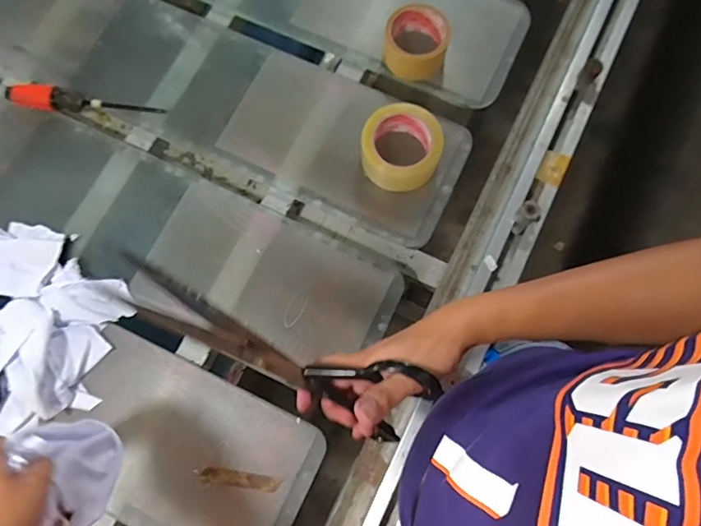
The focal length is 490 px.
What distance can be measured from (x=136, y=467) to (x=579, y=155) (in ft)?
4.594

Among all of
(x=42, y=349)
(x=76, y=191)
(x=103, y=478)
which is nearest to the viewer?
(x=103, y=478)

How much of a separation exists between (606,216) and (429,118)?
1.185 meters

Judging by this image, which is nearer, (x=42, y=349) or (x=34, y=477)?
(x=34, y=477)

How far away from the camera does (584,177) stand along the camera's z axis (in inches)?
59.37

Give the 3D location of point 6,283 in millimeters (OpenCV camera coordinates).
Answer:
(-443, 26, 633)

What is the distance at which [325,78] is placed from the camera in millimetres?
711

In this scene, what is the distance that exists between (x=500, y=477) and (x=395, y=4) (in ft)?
2.180

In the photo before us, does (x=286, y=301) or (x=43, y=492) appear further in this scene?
(x=286, y=301)

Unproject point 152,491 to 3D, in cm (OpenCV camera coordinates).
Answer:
(-24.1, 27.8, 59.8)

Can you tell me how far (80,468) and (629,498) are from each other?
446 mm

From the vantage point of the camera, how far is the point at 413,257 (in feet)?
2.293

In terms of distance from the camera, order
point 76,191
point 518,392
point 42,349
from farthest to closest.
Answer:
point 76,191 → point 42,349 → point 518,392

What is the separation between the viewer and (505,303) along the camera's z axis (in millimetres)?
397

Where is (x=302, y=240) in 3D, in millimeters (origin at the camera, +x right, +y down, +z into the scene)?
(-64, -30, 662)

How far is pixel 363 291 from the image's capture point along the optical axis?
0.650 m

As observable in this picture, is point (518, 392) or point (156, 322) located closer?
point (518, 392)

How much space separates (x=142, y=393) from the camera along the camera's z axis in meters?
0.626

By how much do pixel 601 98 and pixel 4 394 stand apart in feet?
4.896

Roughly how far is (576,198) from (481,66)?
3.348 ft

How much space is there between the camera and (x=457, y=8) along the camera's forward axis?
696mm

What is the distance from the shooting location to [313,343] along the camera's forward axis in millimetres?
633

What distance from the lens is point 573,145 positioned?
64.4 centimetres
